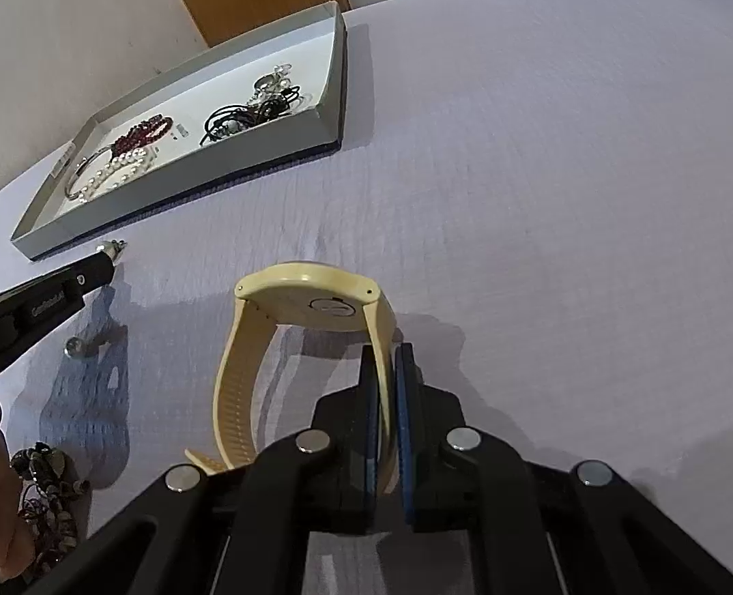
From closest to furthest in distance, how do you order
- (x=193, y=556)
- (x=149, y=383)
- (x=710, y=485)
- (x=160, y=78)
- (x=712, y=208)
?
(x=193, y=556) → (x=710, y=485) → (x=712, y=208) → (x=149, y=383) → (x=160, y=78)

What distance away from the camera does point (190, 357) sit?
168mm

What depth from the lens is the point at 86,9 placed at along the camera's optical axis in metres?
0.33

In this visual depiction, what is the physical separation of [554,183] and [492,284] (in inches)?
2.18

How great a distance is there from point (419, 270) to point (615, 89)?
0.15m

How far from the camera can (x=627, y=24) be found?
20.6 cm

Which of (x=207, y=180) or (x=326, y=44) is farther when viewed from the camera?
(x=326, y=44)

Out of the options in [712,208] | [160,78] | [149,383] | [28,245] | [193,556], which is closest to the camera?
[193,556]

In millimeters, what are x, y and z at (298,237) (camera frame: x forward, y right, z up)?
(185, -30, 27)

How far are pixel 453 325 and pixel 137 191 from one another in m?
0.21

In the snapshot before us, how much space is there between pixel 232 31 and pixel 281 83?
0.18m

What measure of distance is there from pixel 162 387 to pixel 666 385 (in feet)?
0.62

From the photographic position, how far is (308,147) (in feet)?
0.69

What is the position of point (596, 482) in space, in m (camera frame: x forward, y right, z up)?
(0.064, 0.041, -0.035)

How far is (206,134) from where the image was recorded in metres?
0.27

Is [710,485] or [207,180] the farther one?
[207,180]

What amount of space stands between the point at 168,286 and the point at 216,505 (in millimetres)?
152

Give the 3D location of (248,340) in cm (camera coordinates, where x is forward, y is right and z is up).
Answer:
(12.8, -3.7, -1.4)

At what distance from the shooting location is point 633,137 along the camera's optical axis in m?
0.15

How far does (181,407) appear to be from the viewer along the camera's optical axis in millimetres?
155

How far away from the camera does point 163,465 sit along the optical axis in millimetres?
143

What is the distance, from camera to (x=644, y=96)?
16.5 cm

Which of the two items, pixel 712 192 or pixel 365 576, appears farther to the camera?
pixel 712 192
